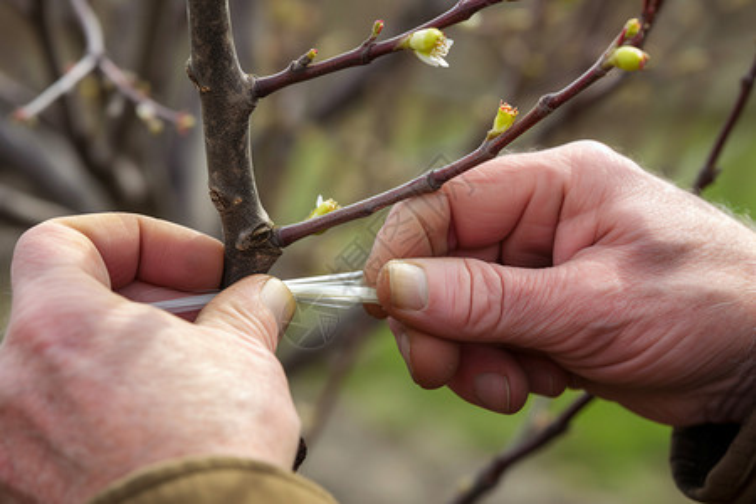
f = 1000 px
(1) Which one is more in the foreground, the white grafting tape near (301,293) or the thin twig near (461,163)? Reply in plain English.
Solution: Measured from the camera, the closer of the white grafting tape near (301,293) and the thin twig near (461,163) is the thin twig.
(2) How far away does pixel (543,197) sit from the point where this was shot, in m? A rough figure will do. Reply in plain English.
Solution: Pixel (543,197) sits 0.37m from the camera.
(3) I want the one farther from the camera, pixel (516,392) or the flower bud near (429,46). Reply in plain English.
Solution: Depth comparison of pixel (516,392) and the flower bud near (429,46): the farther is pixel (516,392).
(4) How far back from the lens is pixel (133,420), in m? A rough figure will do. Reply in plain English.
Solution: Pixel (133,420) has a depth from the camera of 0.25m.
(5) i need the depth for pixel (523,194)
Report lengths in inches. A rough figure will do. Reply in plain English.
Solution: From the lens, pixel (523,194) is about 15in away.
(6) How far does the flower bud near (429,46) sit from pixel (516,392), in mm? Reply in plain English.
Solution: The distance of pixel (516,392) from the flower bud near (429,46) is about 159mm.
